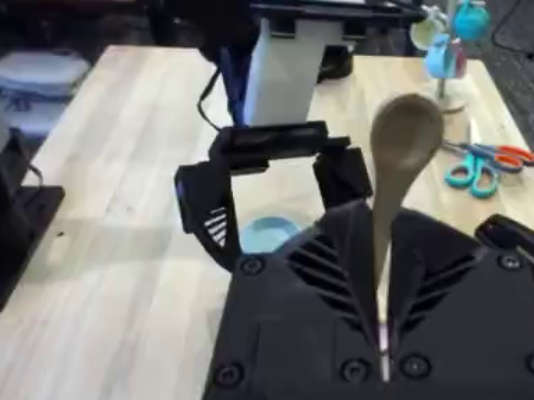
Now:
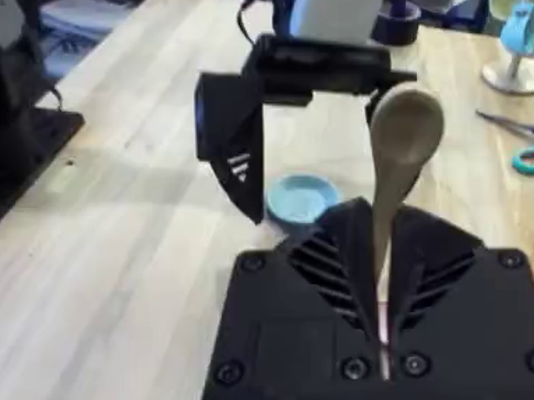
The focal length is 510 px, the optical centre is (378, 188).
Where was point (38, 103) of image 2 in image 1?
[22, 184]
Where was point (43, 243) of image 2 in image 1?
[53, 309]
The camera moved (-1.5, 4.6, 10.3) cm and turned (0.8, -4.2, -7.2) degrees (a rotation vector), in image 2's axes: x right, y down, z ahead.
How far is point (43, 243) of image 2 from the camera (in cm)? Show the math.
In image 1: (53, 309)
Lens distortion: small
With the camera's turn undone = (53, 309) rotated by (-0.8, 4.2, 7.2) degrees = (90, 273)
Disparity in x = 90 - 43 = 47 px
Pixels from centre = 90 - 378 = -288 px
Depth = (focal length * move right - pixels from centre * move ahead) / disparity = (510 * (-1.5) - (-288) * 10.3) / 47 = (-765 - (-2966.4)) / 47 = 2201.4 / 47 = 46.8 cm
